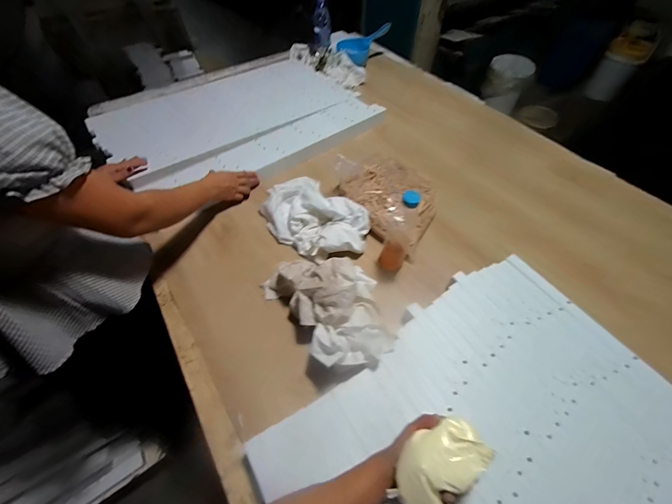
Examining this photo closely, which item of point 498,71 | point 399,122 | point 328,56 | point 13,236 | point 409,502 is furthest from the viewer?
point 498,71

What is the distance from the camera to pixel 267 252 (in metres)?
0.718

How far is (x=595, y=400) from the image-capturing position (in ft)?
1.612

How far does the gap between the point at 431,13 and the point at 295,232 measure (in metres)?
1.767

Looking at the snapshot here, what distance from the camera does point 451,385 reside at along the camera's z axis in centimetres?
50.6

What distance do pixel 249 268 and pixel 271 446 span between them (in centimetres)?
36.9

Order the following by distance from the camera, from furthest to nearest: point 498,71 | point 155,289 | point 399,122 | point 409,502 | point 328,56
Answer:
point 498,71 > point 328,56 > point 399,122 > point 155,289 > point 409,502

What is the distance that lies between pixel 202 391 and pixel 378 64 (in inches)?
51.69

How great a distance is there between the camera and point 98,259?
0.596 meters

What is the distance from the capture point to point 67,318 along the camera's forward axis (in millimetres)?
540

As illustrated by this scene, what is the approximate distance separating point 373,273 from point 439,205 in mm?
477

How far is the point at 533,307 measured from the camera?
582 mm

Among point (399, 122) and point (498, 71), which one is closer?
point (399, 122)

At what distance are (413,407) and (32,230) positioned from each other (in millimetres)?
660

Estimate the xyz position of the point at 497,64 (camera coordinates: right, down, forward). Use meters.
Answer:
(1.206, -1.404, 2.230)

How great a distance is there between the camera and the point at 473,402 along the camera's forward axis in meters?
0.490

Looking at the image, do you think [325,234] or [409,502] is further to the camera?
[325,234]

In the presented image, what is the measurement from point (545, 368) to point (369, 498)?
1.212 feet

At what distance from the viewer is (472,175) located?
0.999m

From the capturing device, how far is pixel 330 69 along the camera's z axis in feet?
3.767

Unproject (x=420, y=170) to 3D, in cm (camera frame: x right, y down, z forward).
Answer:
(28.7, -27.8, 101.1)

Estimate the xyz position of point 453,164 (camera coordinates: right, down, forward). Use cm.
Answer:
(39.7, -29.6, 100.5)

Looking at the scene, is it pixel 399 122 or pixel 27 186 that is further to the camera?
pixel 399 122
